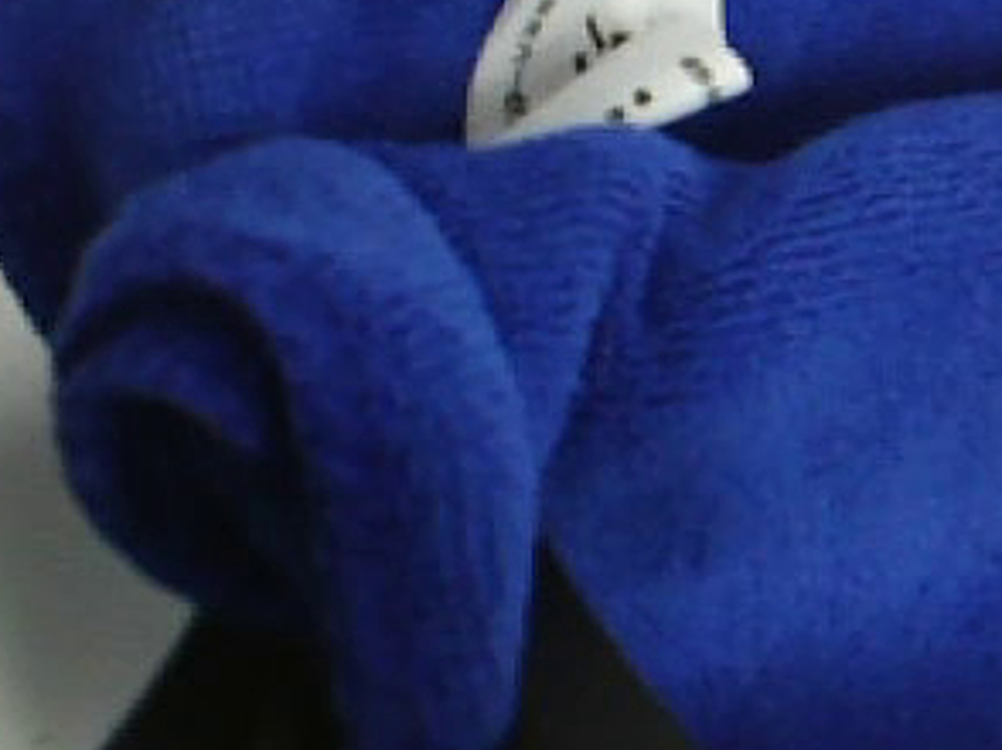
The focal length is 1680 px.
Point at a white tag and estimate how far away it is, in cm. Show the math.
Pixel: (608, 35)
Endpoints: (493, 29), (723, 2)
Span in pixels = sqrt((723 - 493)**2 + (29 - 2)**2) = 232 px
Actual span ~ 2.1 cm
Depth = focal length * actual span / span in pixels = 1680 * 2.1 / 232 = 15.2 cm
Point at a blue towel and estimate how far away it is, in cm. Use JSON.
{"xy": [979, 397], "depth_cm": 14.9}
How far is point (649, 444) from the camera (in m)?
0.139
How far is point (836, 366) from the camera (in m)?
0.145
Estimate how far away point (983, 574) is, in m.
0.149
